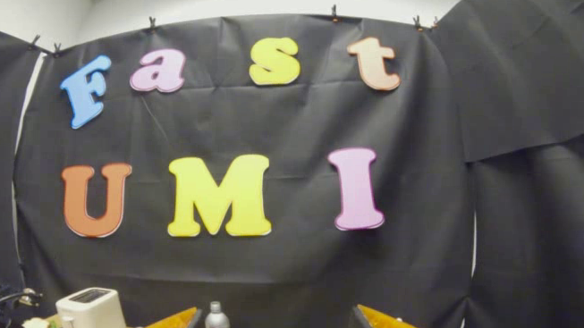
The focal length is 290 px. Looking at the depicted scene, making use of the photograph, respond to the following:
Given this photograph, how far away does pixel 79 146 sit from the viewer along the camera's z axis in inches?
37.77

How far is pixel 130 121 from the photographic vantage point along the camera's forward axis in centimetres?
100.6

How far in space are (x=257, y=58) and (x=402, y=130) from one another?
26.74 inches

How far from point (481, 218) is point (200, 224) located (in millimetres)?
1018

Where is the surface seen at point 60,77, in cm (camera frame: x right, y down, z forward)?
(-116.8, -57.5, 105.2)

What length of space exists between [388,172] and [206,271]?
74.9 cm

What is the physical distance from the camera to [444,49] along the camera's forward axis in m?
1.117

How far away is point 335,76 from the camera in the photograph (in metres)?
1.117

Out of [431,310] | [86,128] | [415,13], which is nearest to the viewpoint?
[431,310]

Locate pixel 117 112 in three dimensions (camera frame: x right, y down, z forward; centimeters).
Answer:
(-71.3, -27.1, 101.6)

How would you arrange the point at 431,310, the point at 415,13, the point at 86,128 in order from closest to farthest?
the point at 431,310 < the point at 86,128 < the point at 415,13

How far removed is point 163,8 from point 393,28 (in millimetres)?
1638

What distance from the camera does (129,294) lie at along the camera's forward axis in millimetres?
827

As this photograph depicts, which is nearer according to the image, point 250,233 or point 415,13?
point 250,233

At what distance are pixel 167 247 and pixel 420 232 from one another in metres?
0.901

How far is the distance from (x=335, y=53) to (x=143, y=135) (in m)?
0.882

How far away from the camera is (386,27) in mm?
1223

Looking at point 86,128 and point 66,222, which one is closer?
point 66,222

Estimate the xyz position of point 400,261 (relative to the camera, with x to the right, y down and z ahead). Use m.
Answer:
(0.382, 0.369, 0.887)

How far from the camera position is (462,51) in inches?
38.59

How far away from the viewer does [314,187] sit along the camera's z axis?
977mm

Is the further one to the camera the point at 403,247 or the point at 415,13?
the point at 415,13

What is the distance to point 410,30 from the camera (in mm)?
1204
